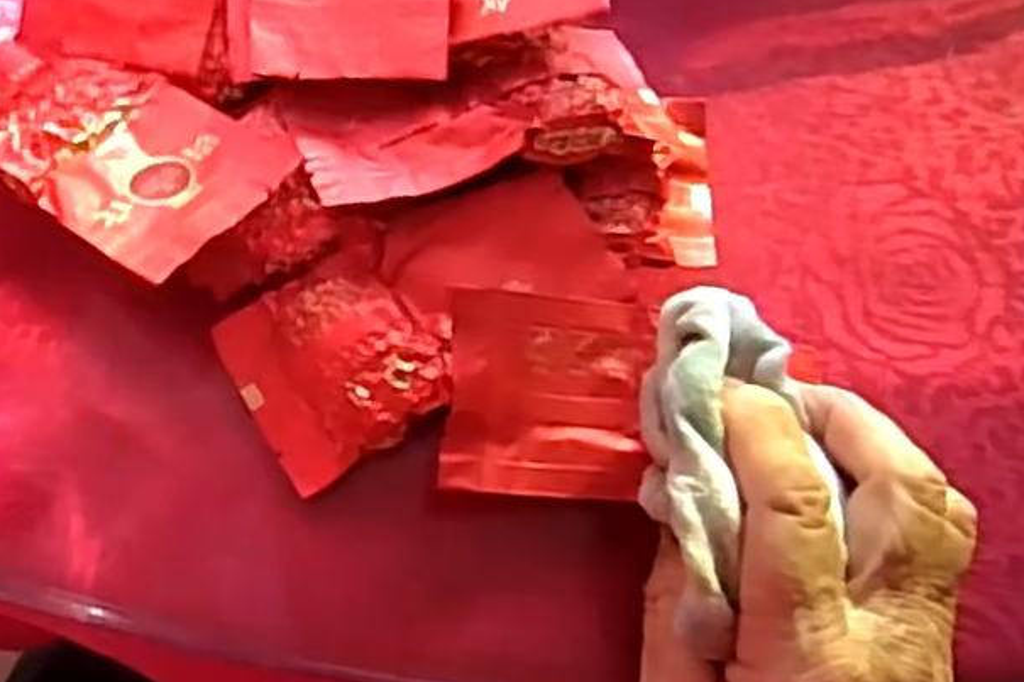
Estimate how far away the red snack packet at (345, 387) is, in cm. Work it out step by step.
Edge pixels: (260, 433), (447, 316)
Real size ≈ 6.3 cm
Size in the image = √((447 − 260)² + (433 − 316)²) = 221 px
Focal length ≈ 1150 px
Distance = focal length × real size ÷ size in the image = 1150 × 6.3 ÷ 221 = 32.8 cm
